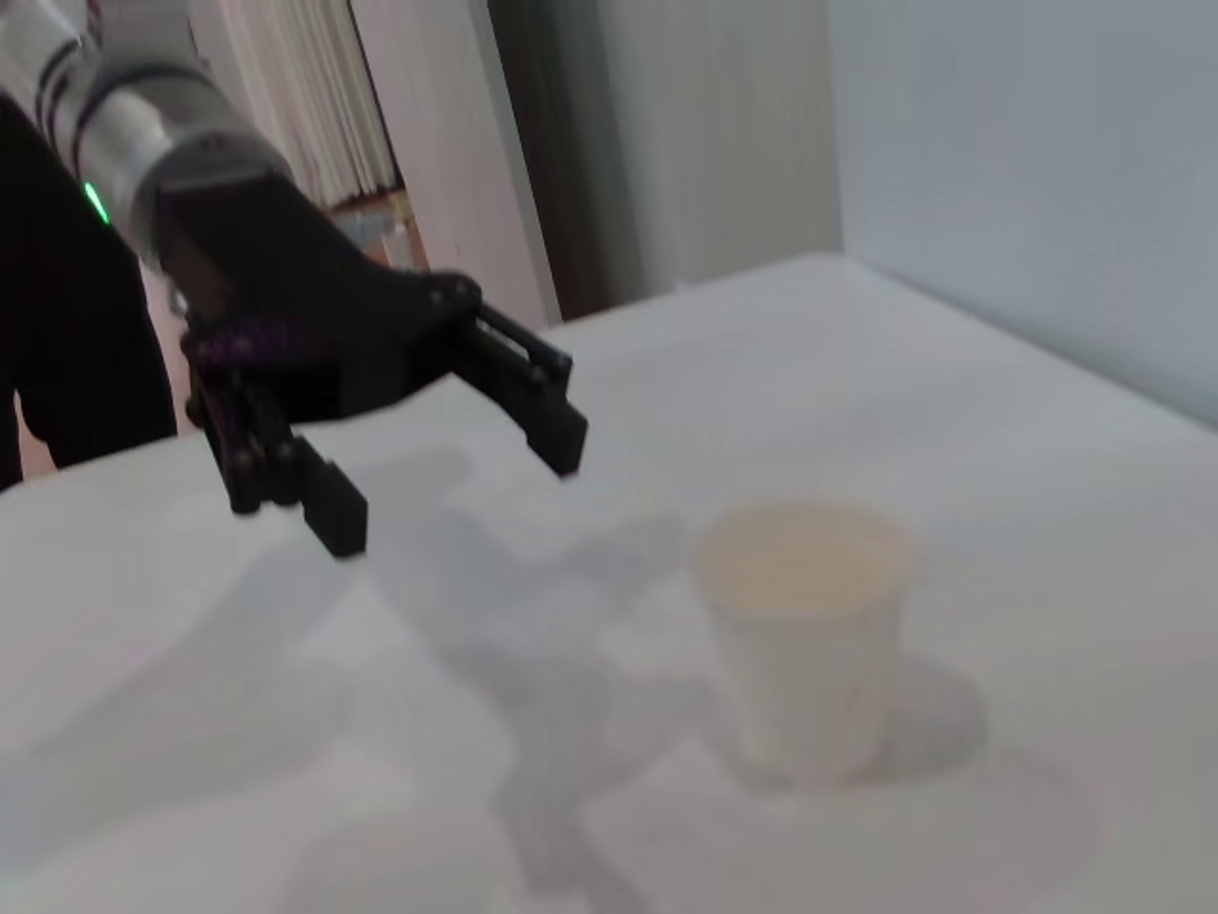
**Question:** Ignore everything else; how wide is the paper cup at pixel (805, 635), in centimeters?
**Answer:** 6.2 centimeters.

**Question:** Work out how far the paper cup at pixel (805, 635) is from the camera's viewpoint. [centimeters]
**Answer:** 36.3 centimeters.

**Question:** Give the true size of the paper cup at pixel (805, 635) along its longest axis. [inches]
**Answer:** 3.8 inches.

